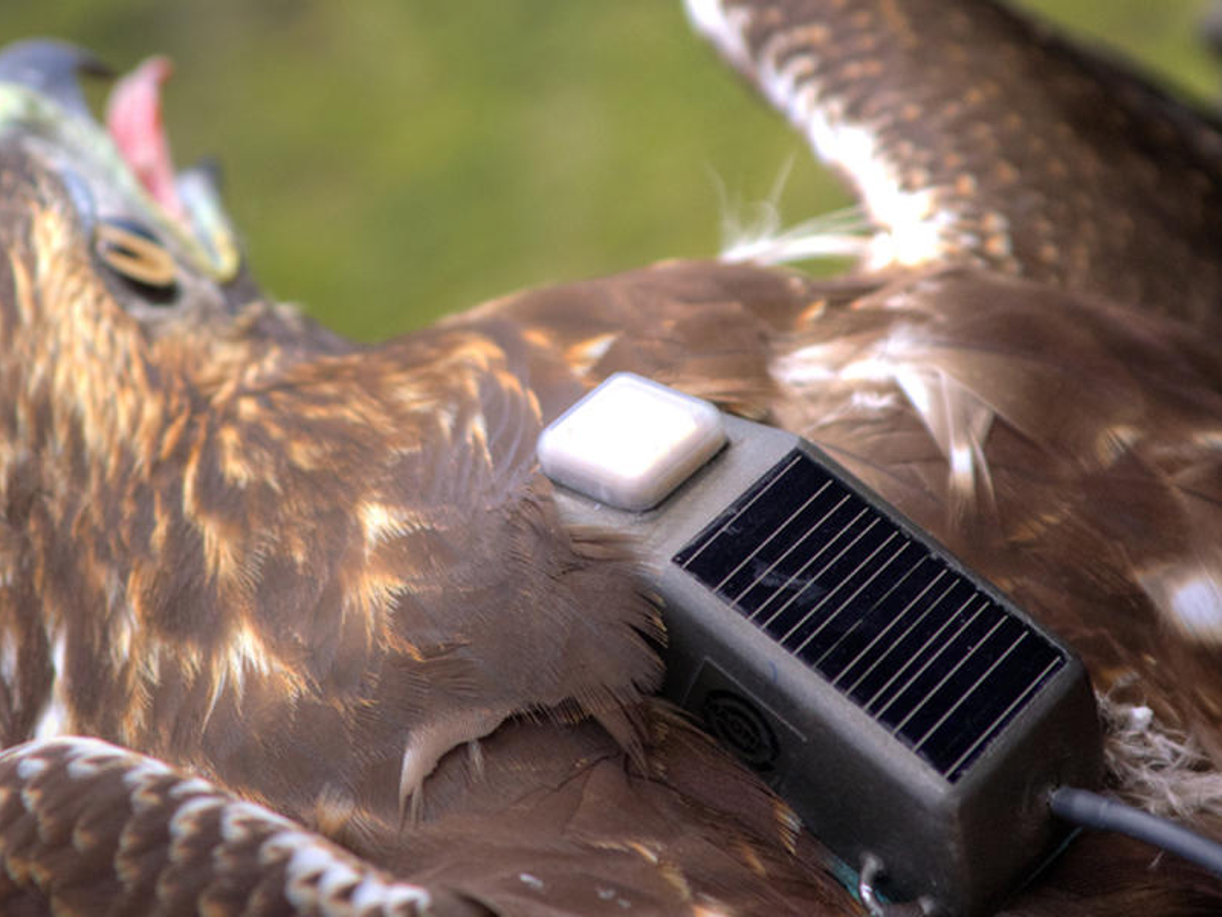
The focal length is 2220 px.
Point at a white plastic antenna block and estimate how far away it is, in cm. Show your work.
Position in the image: (630, 442)
Opposite edges: (536, 457), (720, 425)
Span in pixels = √((720 - 536)² + (457 - 425)²) = 187 px
True span ≈ 1.6 cm
Distance = focal length · true span / span in pixels = 2220 · 1.6 / 187 = 19.0 cm
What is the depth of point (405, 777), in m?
0.195
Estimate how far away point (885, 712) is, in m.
0.180
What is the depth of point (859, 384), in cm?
22.1
